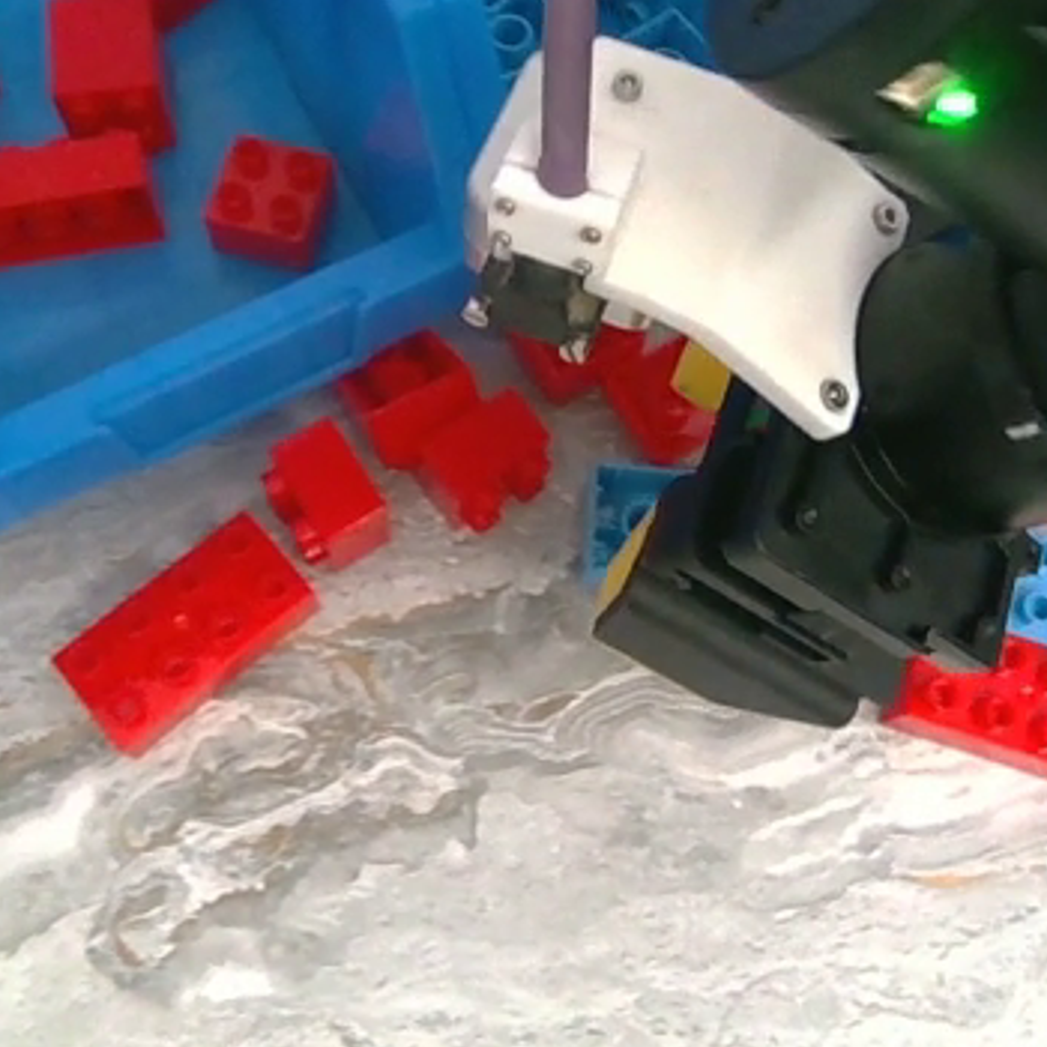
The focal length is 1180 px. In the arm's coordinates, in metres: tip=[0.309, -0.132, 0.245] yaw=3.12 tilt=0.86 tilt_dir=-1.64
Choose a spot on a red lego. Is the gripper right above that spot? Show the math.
Red lego: pixel (160, 656)
Where the gripper would land: (472, 927)
Error right in the picture: about -0.081 m
Error up in the picture: about 0.064 m
Picture right, in the arm's axes = (cos(yaw), sin(yaw)) = (cos(3.12), sin(3.12)) = (-1.000, 0.022)
Picture up, in the arm's axes = (-sin(yaw), cos(yaw)) = (-0.022, -1.000)
Move = error right * picture right + error up * picture up = -0.081 * (-1.000, 0.022) + 0.064 * (-0.022, -1.000) = (0.080, -0.066) m
New position = tip + move = (0.309, -0.132) + (0.080, -0.066) = (0.389, -0.198) m
Length of the move = sqrt(0.080^2 + (-0.066)^2) = 0.104 m
Lined up (within 0.02 m)? 0.104 >= 0.02, so no
